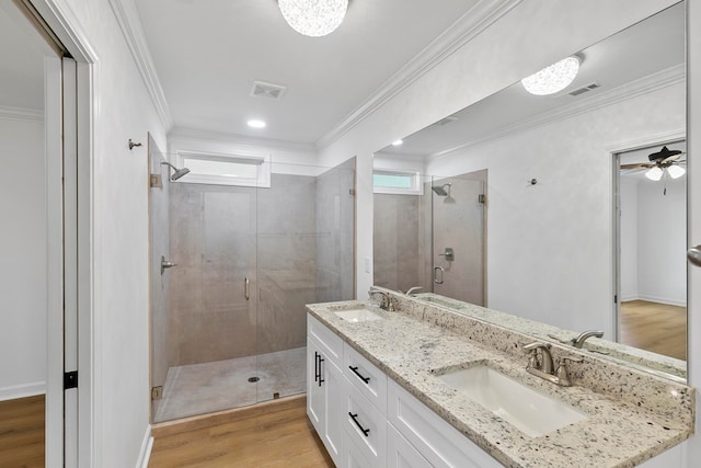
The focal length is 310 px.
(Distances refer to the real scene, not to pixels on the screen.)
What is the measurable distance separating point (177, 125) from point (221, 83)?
1.20 meters

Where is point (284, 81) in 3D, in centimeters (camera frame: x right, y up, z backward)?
(-49, 113, -233)

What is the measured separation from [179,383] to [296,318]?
4.07 ft

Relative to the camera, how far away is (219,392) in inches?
110

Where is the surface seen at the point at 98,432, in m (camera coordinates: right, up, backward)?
(-0.94, -0.74, -1.18)

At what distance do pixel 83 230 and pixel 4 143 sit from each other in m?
0.35

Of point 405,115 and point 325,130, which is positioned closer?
point 405,115

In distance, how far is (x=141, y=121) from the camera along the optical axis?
2.05 meters

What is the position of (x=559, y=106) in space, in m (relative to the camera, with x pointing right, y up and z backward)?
(0.87, 0.53, -1.31)

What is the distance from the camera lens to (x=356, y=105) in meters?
2.79

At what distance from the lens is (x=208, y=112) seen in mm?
2904

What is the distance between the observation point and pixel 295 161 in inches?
155

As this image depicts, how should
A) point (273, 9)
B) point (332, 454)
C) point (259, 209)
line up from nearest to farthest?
1. point (273, 9)
2. point (332, 454)
3. point (259, 209)

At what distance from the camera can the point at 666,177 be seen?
1.01 meters

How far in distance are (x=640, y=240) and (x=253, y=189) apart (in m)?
3.02

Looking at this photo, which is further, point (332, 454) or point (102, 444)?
point (332, 454)

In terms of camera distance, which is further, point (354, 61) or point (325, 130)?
point (325, 130)

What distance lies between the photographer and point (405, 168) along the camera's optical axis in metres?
2.31

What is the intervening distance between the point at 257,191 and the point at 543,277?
8.94 feet

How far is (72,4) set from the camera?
3.20 ft

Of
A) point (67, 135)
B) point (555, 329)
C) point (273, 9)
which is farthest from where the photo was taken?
point (273, 9)

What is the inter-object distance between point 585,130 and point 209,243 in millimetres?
3066

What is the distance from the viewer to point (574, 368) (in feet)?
3.80
